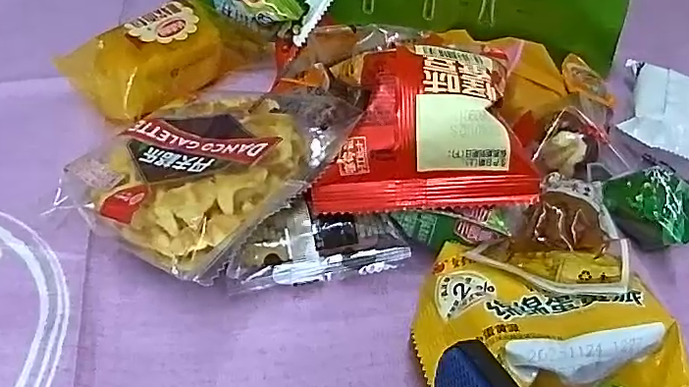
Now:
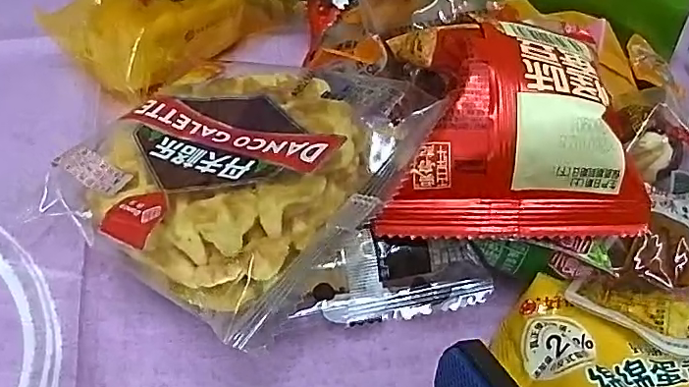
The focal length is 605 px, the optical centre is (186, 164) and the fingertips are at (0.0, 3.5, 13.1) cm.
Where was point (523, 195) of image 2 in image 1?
[427, 176]
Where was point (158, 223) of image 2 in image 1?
[141, 205]
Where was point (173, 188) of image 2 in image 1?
[154, 181]
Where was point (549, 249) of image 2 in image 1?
[453, 218]
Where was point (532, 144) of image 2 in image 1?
[429, 134]
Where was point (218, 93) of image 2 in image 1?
[193, 114]
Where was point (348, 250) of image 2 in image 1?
[292, 230]
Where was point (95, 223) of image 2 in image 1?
[96, 211]
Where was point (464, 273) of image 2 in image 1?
[386, 243]
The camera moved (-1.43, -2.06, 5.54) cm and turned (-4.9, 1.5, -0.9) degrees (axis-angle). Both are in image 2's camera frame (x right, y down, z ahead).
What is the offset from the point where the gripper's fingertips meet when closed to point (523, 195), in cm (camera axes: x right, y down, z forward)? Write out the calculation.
In image 1: (427, 176)
Lens distortion: too large to triangulate
Estimated depth ≈ 15.0 cm
Right of the camera ≈ 9.4 cm
Down from the camera ≈ 0.9 cm
Offset = (right, down, depth) - fingertips = (9.4, 0.9, 15.0) - (0.0, 3.5, 13.1) = (9.4, -2.6, 1.9) cm
Is that point where the fingertips would close? no
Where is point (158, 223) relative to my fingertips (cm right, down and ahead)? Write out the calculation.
In image 1: (141, 205)
Lens distortion: small
With the camera's turn undone = (141, 205) rotated by (4.9, -1.5, 0.9) degrees = (125, 152)
Shift in y = 152 - 223 = -71 px
Pixels from centre = 152 - 164 = -12 px
Depth = (focal length × move down - pixels from centre × move ahead) / shift = (605 × (-2.06) - (-12) × 5.54) / (-71) = (-1246.3 - (-66.48)) / (-71) = -1179.82 / (-71) = 16.6 cm
Right of the camera = (x - centre x) × depth / focal length = (158 - 186) × 16.6 / 605 = -0.8 cm
Down from the camera = (y - centre y) × depth / focal length = (223 - 164) × 16.6 / 605 = 1.6 cm
Offset = (right, down, depth) - fingertips = (-0.8, 1.6, 16.6) - (0.0, 3.5, 13.1) = (-0.8, -1.9, 3.5) cm
Is that point where the fingertips would close? no
